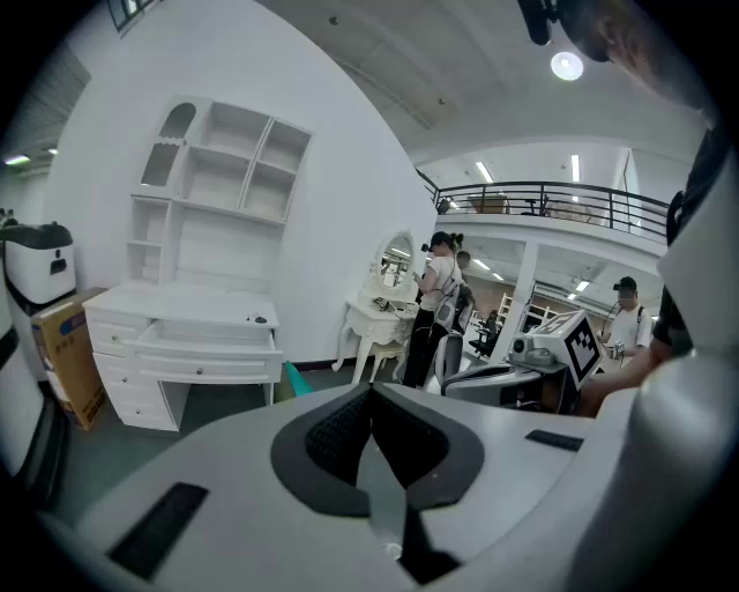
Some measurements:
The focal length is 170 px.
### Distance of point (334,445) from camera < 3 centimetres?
Nope

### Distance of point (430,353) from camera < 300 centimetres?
Yep

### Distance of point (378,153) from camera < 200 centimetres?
Yep

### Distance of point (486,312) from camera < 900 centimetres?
Yep

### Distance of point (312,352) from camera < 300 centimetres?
Yep

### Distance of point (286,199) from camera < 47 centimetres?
Nope

